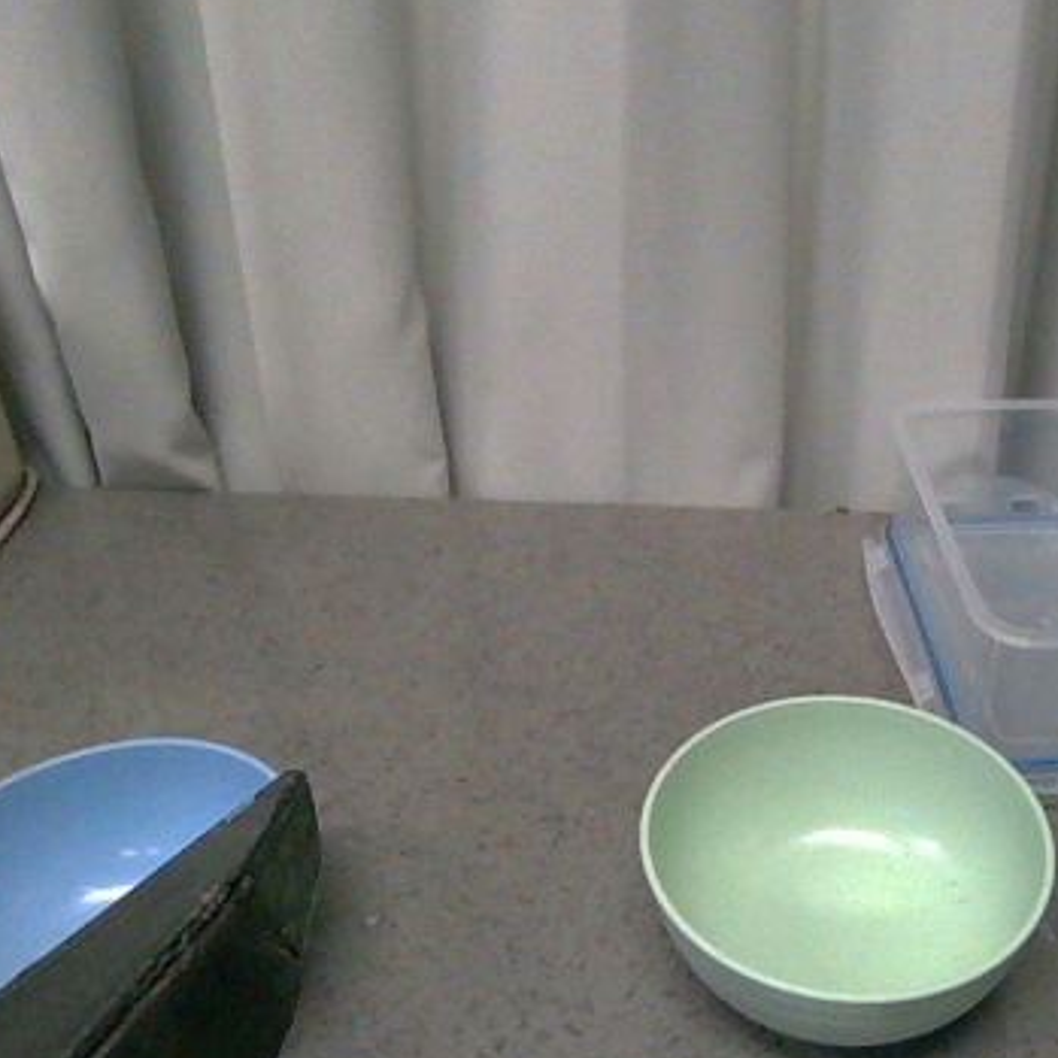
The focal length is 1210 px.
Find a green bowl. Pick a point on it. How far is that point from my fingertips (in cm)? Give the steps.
Where the fingertips would meet: at (788, 802), depth ≈ 10.0 cm
Green bowl: at (850, 856), depth ≈ 44.5 cm
Ahead = object depth − fingertip depth = 44.5 − 10.0 = 34.5 cm
Right of the fingertips ≈ 5.0 cm
Down from the fingertips ≈ 9.7 cm
Straight-line distance = √(ahead² + right² + down²) = √(34.5² + 5.0² + 9.7²) = 36.2 cm
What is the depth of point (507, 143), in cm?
58.4
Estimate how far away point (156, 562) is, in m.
0.65
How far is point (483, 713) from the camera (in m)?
0.53
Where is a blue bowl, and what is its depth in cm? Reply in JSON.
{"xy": [28, 862], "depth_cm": 42.0}
